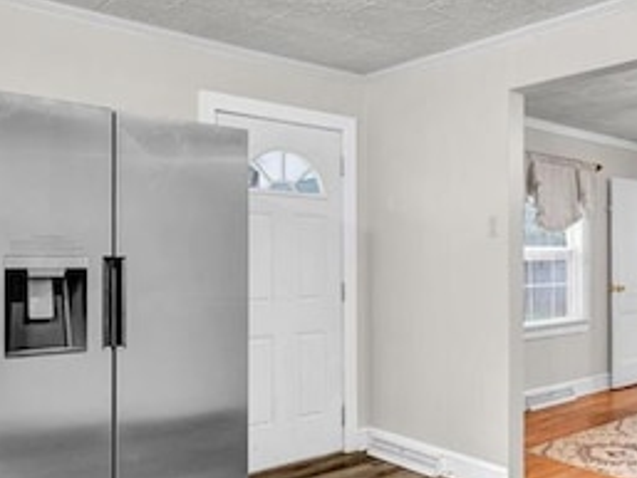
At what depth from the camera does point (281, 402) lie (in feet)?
13.9

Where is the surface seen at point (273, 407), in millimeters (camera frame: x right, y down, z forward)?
(-218, 1014, 4214)

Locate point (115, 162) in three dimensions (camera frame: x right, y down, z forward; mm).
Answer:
(-710, -282, 2835)

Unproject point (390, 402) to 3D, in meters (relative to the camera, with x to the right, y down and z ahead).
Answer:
(0.49, 1.05, 4.34)

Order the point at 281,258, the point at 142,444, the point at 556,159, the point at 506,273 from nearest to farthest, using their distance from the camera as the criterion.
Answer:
the point at 142,444
the point at 506,273
the point at 281,258
the point at 556,159

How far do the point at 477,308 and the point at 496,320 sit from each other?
0.16 m

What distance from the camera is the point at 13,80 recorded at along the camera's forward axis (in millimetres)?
3625

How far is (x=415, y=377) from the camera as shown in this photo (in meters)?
4.15

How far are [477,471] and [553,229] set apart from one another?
2.66 metres

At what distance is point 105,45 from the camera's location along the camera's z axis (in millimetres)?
3843

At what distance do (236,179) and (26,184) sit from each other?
0.75m

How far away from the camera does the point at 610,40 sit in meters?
3.03

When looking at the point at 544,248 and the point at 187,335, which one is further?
the point at 544,248

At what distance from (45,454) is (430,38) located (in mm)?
2656

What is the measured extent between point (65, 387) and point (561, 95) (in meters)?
3.74

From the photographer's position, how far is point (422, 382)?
4.09m

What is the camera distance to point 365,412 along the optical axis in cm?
451

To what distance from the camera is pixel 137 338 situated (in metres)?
2.87

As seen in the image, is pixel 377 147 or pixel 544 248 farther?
pixel 544 248

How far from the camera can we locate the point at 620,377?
5.98 metres

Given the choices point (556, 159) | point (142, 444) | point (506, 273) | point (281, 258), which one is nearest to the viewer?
point (142, 444)

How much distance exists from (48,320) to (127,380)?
35 cm

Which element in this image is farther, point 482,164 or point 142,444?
point 482,164
